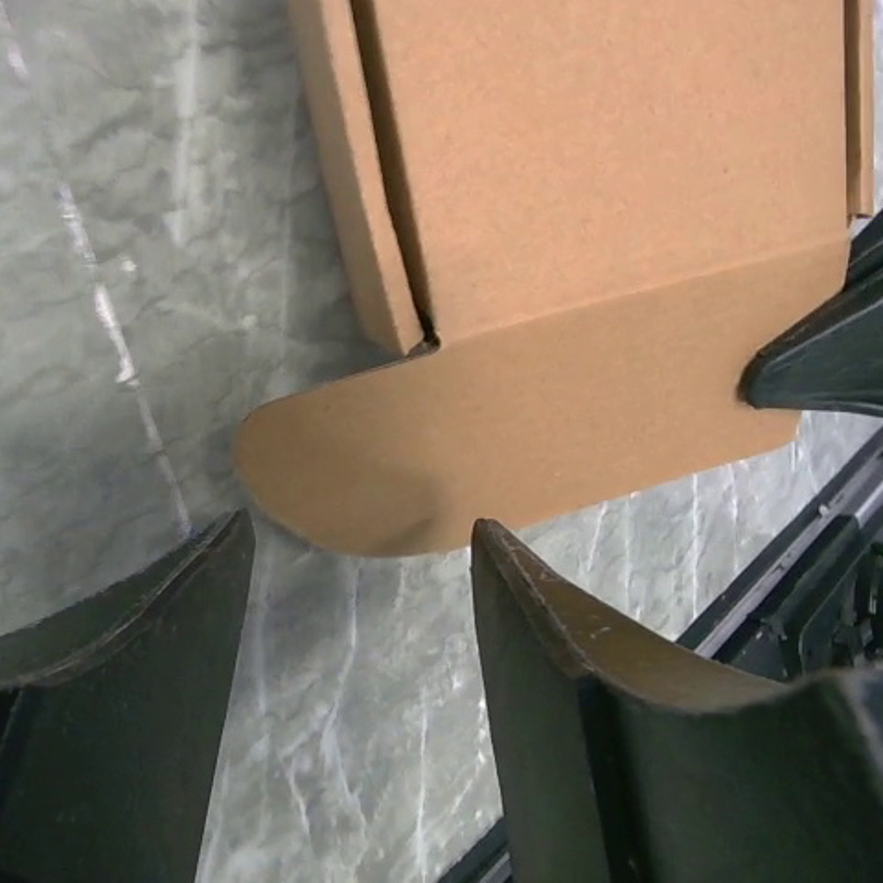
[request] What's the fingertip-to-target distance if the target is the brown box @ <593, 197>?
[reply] 0.084m
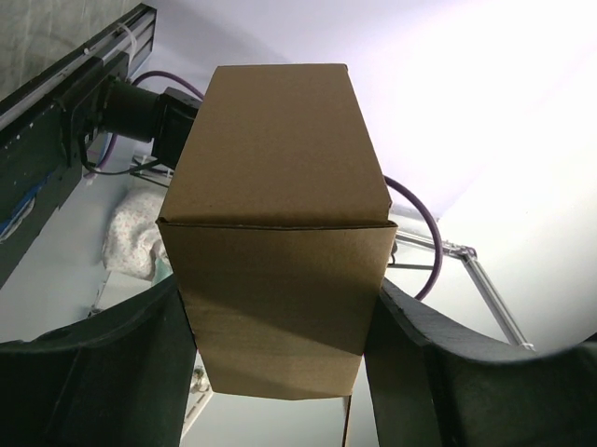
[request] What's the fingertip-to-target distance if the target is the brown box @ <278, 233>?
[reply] 0.061m
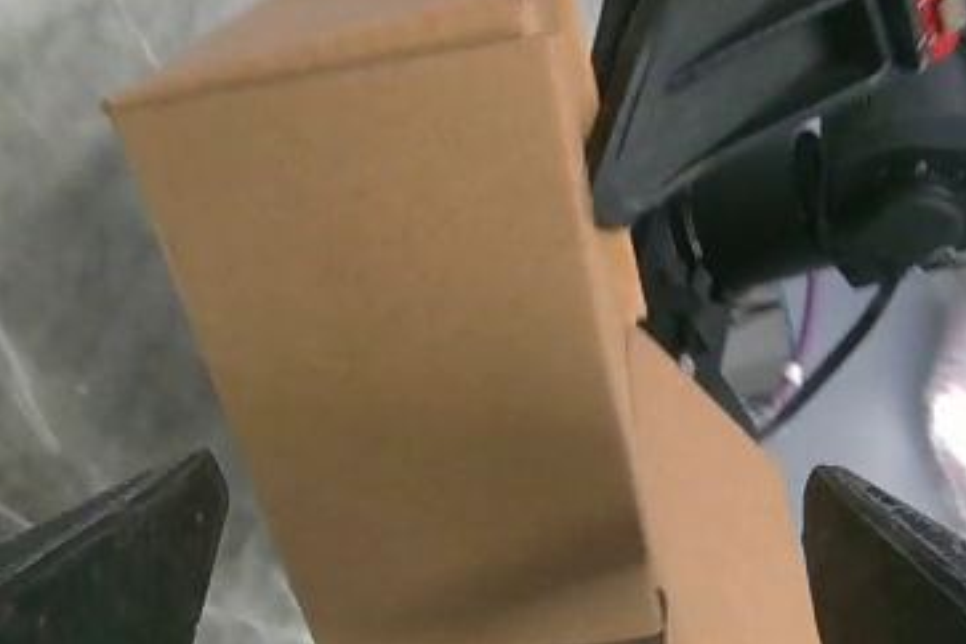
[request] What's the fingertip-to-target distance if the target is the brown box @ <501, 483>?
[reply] 0.008m
